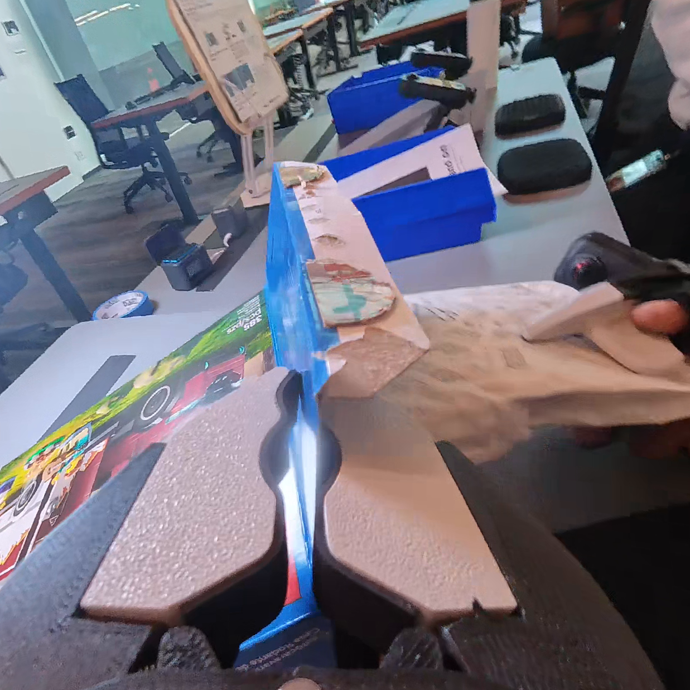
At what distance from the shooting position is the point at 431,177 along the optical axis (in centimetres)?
76.9

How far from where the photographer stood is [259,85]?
0.992 metres

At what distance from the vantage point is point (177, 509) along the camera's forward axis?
73 mm

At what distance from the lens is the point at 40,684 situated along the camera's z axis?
4.6 centimetres

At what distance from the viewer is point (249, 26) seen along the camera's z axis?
1020 millimetres

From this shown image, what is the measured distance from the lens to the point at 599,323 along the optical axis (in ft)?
0.839

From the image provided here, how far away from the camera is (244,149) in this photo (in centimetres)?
98.6

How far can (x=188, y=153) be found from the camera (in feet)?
16.657
